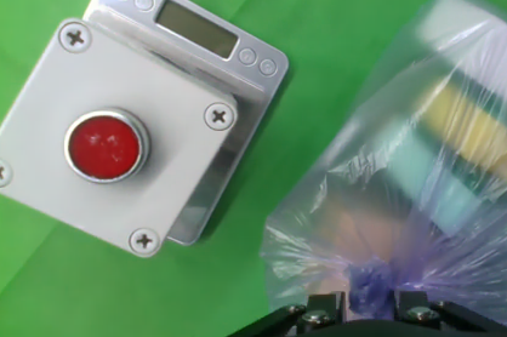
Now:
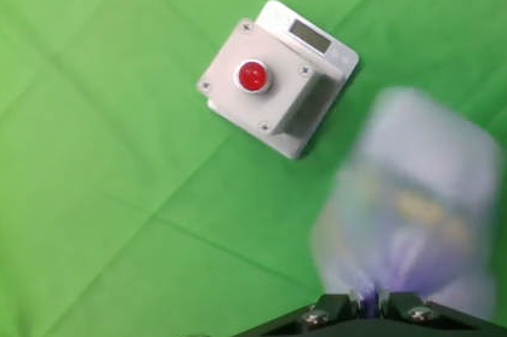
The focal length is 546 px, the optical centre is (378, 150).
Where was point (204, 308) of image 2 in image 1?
out of view
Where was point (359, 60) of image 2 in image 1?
[289, 63]
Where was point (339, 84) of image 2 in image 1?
[260, 107]
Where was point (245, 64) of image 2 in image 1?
[87, 123]
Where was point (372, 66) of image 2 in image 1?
[310, 66]
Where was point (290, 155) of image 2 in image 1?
[186, 240]
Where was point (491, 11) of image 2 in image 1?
out of view
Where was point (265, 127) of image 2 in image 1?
[143, 240]
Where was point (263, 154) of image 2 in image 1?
hidden
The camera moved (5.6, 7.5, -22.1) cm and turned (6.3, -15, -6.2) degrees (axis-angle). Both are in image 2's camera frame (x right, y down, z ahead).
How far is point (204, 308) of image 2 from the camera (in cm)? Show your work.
In image 1: out of view, so can't triangulate
Depth by eye: about 58.1 cm
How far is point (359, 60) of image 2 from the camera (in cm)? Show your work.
In image 1: (289, 63)
Lens distortion: small
With the camera's turn undone = (289, 63) rotated by (-6.3, 15, 6.2) degrees = (439, 123)
Shift in x = 439 - 359 = 80 px
Pixels from centre = 439 - 378 = 61 px
Depth = (focal length * move right - pixels from centre * move ahead) / shift = (546 * 5.6 - 61 * (-22.1)) / 80 = (3057.6 - (-1348.1)) / 80 = 4405.7 / 80 = 55.1 cm
